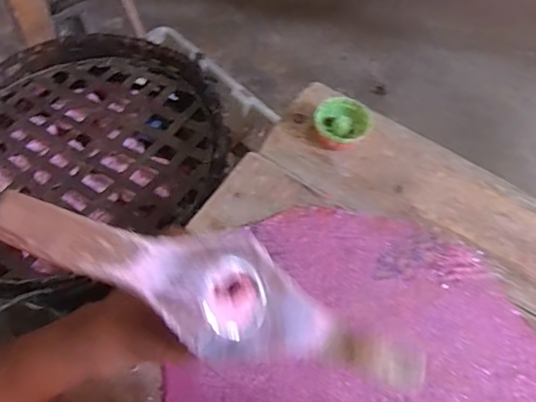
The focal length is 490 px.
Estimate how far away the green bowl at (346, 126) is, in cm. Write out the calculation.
Opposite edges: (312, 122), (372, 122)
Actual span ~ 7.0 cm
Span in the image = 372 - 312 = 60 px
Depth = focal length * actual span / span in the image = 490 * 7.0 / 60 = 57.2 cm
